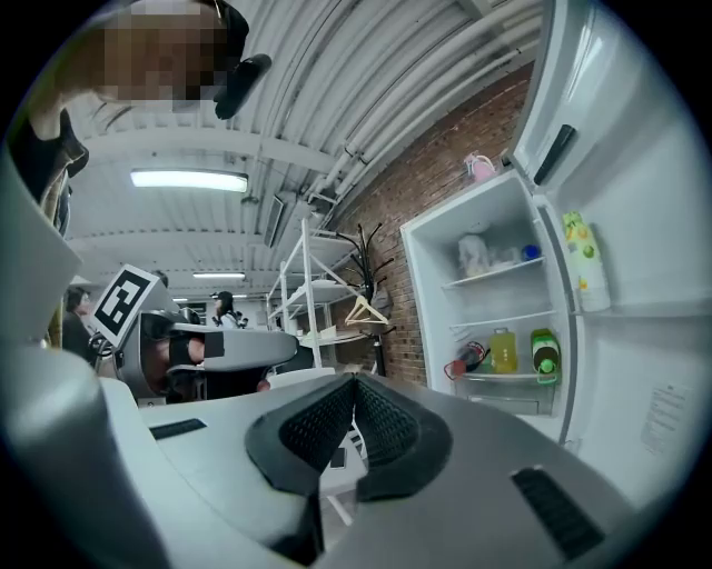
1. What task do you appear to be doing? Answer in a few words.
Probably fetching or storing fridge items
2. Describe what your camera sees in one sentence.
A gripper is in front of an open white fridge holding a few items, in a room with a brick wall, white shelves, a coat stand and some people in the background.
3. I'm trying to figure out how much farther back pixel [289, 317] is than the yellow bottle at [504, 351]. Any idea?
About 1.49 metres.
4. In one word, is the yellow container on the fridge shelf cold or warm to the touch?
Unknown
